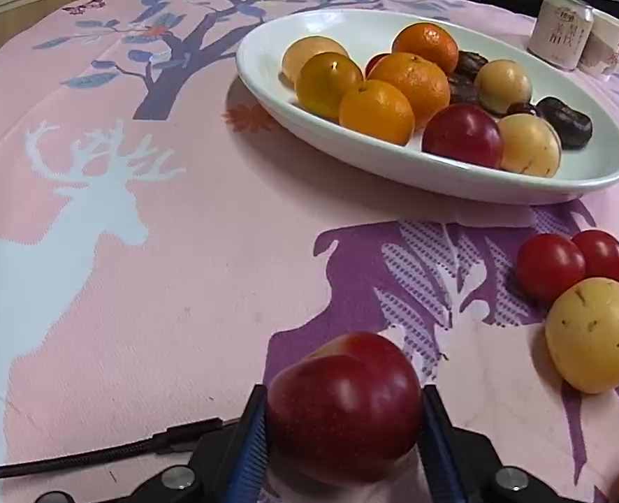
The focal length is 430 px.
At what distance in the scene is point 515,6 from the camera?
221.8cm

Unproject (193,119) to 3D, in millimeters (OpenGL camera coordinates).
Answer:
(-69, 78, -238)

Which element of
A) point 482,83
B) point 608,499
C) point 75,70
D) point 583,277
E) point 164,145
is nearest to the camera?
point 608,499

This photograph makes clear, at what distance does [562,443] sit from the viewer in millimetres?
122

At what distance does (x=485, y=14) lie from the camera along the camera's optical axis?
20.28 inches

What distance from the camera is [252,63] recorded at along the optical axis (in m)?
0.231

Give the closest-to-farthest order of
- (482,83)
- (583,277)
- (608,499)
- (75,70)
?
(608,499) → (583,277) → (482,83) → (75,70)

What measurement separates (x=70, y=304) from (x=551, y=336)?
180 millimetres

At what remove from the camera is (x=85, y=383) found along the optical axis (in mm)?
125

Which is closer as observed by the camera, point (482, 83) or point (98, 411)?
point (98, 411)

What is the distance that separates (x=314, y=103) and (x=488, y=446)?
187mm

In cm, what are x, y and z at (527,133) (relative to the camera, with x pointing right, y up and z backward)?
(10.8, 6.2, -19.1)

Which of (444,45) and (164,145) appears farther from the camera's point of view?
(444,45)

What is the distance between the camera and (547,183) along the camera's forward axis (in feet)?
0.521

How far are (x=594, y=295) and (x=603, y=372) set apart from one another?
0.027 metres

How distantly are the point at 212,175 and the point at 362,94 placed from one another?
81 millimetres

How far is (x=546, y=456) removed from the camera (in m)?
0.119

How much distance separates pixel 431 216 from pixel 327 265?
6.0 cm

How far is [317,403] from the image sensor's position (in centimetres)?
9.3

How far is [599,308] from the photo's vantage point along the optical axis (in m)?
0.122

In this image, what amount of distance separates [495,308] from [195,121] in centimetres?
18.9

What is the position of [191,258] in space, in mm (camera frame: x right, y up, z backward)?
(-47, -2, -167)

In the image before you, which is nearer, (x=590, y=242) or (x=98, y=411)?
(x=98, y=411)
